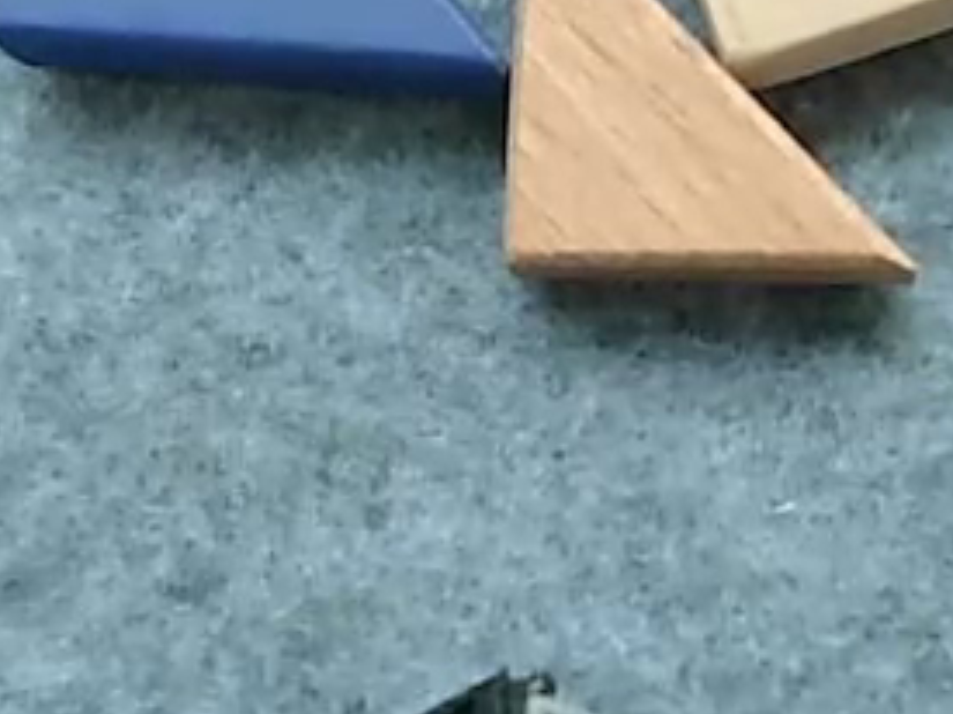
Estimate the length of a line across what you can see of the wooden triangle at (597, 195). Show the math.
True size: about 2.4 cm
Opposite edges: (519, 273), (723, 70)
Size in the image = sqrt((723 - 519)^2 + (273 - 70)^2) = 288 px
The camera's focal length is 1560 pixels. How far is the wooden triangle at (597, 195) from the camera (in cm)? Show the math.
Depth = focal length * true size / size in the image = 1560 * 2.4 / 288 = 13.0 cm
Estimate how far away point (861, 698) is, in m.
0.13
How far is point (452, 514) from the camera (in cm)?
13.9
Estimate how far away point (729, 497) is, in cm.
13.5
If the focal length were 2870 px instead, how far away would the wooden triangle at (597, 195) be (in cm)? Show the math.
Depth = focal length * true size / size in the image = 2870 * 2.4 / 288 = 23.9 cm
